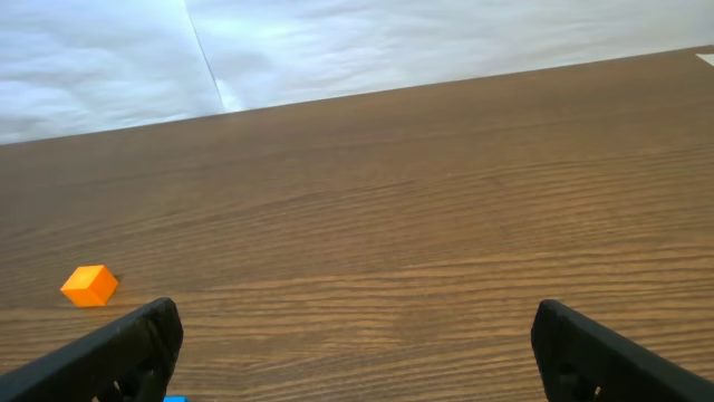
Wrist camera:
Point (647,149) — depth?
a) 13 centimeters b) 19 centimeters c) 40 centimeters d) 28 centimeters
c
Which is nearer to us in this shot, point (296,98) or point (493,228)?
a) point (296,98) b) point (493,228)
b
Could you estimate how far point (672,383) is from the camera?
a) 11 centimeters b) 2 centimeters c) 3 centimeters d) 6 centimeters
d
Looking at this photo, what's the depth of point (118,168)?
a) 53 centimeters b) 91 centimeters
a
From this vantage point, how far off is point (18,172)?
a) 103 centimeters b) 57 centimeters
b
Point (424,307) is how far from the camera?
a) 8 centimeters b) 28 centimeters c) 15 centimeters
b
